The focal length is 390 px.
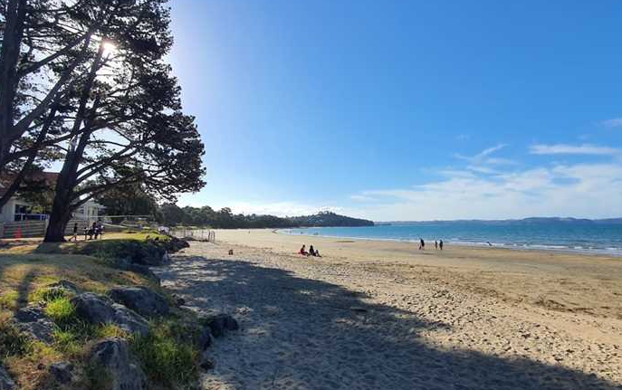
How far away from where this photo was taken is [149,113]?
67.8 ft

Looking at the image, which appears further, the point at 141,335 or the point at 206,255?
the point at 206,255

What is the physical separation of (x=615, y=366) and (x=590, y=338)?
1.96 metres

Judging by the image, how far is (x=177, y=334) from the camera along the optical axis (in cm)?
661

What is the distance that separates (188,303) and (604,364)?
9341 mm

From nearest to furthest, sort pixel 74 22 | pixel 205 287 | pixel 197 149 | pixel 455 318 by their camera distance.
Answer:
pixel 455 318 < pixel 205 287 < pixel 74 22 < pixel 197 149

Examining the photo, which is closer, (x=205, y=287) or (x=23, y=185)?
(x=205, y=287)

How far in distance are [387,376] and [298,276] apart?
11.3m

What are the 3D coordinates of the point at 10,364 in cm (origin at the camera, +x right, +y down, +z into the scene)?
(-284, 161, 391)

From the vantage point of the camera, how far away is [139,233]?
33.1 m

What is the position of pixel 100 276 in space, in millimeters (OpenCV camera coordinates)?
(-4491, 1756, 8722)

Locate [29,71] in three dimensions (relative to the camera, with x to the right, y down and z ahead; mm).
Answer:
(-12115, -5365, 17649)

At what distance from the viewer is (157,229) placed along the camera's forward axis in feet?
142

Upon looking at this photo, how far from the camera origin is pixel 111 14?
18622mm

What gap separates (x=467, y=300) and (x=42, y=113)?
1923cm

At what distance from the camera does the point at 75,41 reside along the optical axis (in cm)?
1781

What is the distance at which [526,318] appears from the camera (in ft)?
34.1

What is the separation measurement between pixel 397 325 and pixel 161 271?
10484 millimetres

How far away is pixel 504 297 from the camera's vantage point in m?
14.3

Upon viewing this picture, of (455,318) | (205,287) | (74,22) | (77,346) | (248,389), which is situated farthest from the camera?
(74,22)

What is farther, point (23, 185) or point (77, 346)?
point (23, 185)

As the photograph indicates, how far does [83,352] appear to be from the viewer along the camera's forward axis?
4.48 metres

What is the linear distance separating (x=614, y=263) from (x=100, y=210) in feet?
192
